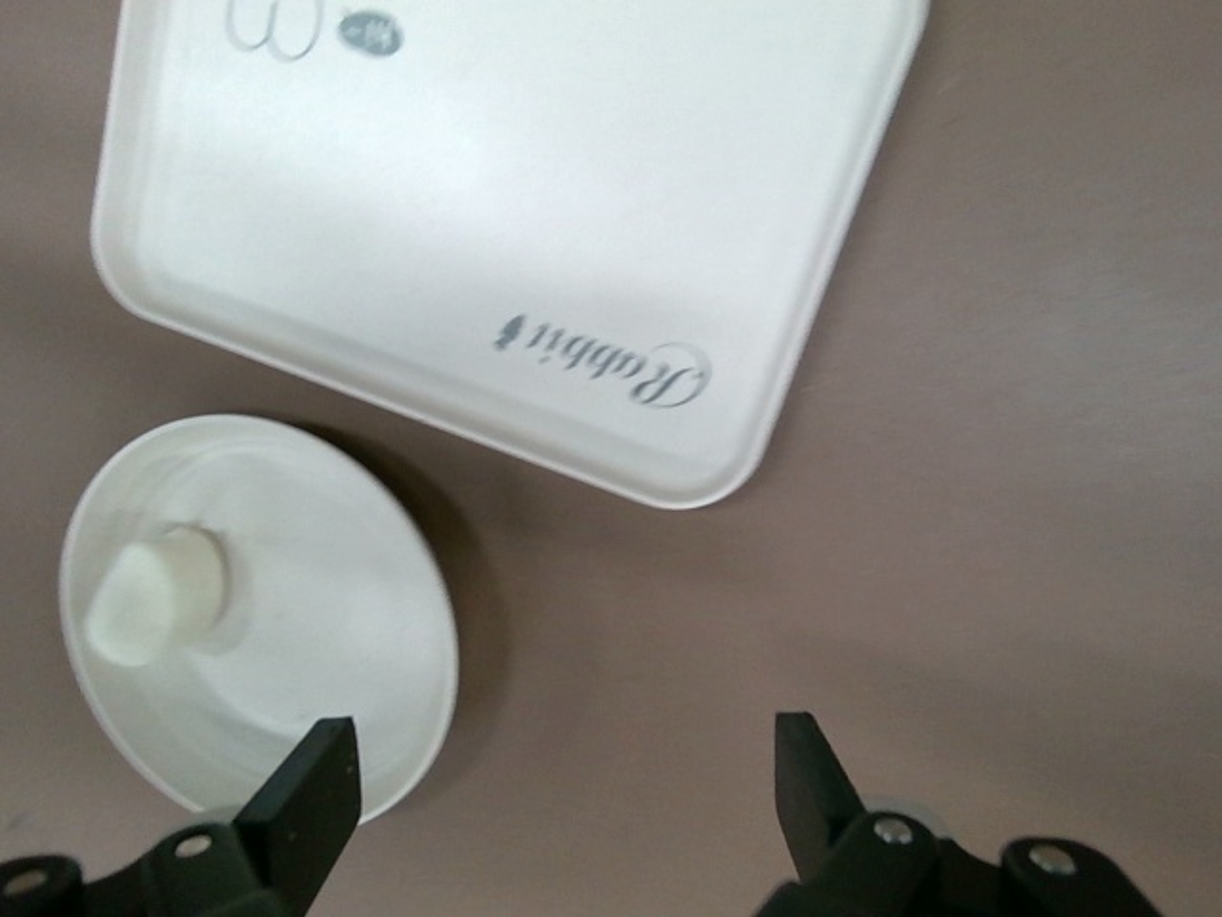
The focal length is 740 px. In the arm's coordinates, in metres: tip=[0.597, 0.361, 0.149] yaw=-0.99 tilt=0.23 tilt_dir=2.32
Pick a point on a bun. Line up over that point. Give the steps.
Bun: pixel (157, 597)
Spot straight below the gripper: (667, 550)
Error right in the picture ≈ -0.213 m
Error up in the picture ≈ -0.020 m
Picture right, in the arm's axes = (cos(yaw), sin(yaw)) = (cos(-0.99), sin(-0.99)) = (0.549, -0.836)
Picture up, in the arm's axes = (-sin(yaw), cos(yaw)) = (0.836, 0.549)
Move = error right × picture right + error up × picture up = -0.213 × (0.549, -0.836) + (-0.020) × (0.836, 0.549) = (-0.134, 0.167) m
Target = tip + move = (0.597, 0.361) + (-0.134, 0.167) = (0.463, 0.528) m
Length of the move = √((-0.134)² + 0.167²) = 0.214 m
Already lined up (within 0.02 m)? 0.214 ≥ 0.02, so no
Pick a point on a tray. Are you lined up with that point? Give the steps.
Tray: pixel (516, 209)
Spot straight below the gripper: (667, 550)
Error right in the picture ≈ -0.061 m
Error up in the picture ≈ 0.139 m
Picture right, in the arm's axes = (cos(yaw), sin(yaw)) = (cos(-0.99), sin(-0.99)) = (0.549, -0.836)
Picture up, in the arm's axes = (-sin(yaw), cos(yaw)) = (0.836, 0.549)
Move = error right × picture right + error up × picture up = -0.061 × (0.549, -0.836) + 0.139 × (0.836, 0.549) = (0.083, 0.127) m
Target = tip + move = (0.597, 0.361) + (0.083, 0.127) = (0.680, 0.488) m
Length of the move = √(0.083² + 0.127²) = 0.152 m
Lined up (within 0.02 m)? 0.152 ≥ 0.02, so no
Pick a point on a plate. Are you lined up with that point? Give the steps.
Plate: pixel (325, 574)
Spot straight below the gripper: (667, 550)
Error right in the picture ≈ -0.156 m
Error up in the picture ≈ -0.017 m
Picture right, in the arm's axes = (cos(yaw), sin(yaw)) = (cos(-0.99), sin(-0.99)) = (0.549, -0.836)
Picture up, in the arm's axes = (-sin(yaw), cos(yaw)) = (0.836, 0.549)
Move = error right × picture right + error up × picture up = -0.156 × (0.549, -0.836) + (-0.017) × (0.836, 0.549) = (-0.100, 0.121) m
Target = tip + move = (0.597, 0.361) + (-0.100, 0.121) = (0.497, 0.482) m
Length of the move = √((-0.100)² + 0.121²) = 0.157 m
Lined up (within 0.02 m)? 0.157 ≥ 0.02, so no
